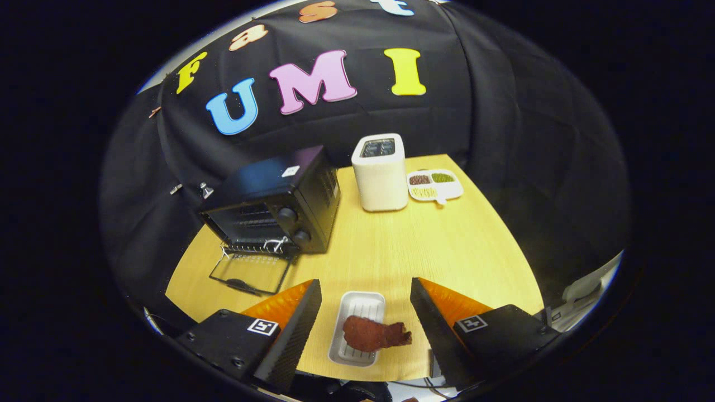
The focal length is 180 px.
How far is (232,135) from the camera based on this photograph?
2.252 ft

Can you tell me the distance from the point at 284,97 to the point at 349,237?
29.35 inches

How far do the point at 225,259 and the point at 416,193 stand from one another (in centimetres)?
62.7

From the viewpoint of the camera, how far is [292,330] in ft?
0.23

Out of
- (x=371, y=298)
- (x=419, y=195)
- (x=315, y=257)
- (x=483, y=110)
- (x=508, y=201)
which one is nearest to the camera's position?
(x=371, y=298)

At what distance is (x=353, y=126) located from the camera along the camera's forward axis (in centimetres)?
73.6

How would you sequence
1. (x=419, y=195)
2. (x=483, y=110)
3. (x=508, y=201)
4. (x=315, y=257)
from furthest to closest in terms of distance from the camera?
1. (x=508, y=201)
2. (x=483, y=110)
3. (x=419, y=195)
4. (x=315, y=257)

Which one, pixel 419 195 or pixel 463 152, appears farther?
pixel 463 152

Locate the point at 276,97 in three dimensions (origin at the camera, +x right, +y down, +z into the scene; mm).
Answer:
(-388, -570, 607)

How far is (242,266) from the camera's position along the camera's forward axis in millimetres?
403

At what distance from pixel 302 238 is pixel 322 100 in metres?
0.68

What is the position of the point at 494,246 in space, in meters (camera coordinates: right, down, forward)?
(0.270, 0.090, 0.301)

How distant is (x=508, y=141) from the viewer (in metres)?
0.61

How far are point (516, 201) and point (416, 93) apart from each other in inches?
30.74

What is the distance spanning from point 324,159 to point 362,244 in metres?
0.25

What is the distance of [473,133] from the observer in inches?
29.30

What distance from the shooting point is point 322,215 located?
1.257 ft

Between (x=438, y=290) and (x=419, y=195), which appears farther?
(x=419, y=195)

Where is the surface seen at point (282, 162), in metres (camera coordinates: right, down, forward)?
(-0.196, -0.127, 0.401)

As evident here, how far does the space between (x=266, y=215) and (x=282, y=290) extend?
0.751 feet

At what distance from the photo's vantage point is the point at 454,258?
0.31m

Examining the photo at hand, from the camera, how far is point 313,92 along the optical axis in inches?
24.15
